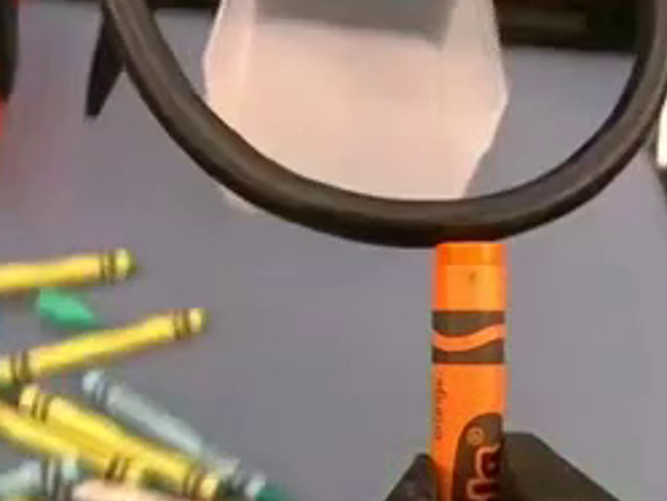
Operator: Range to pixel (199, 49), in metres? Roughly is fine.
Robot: approximately 0.49 m
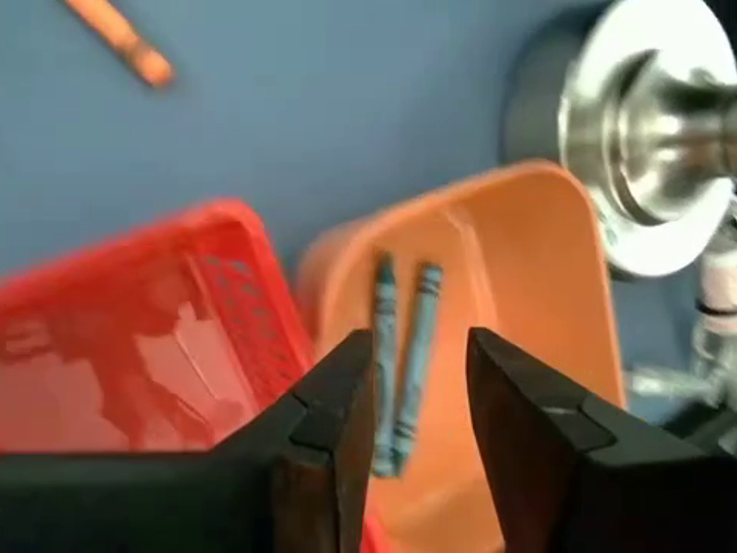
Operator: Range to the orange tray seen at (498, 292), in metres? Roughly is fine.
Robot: approximately 0.22 m
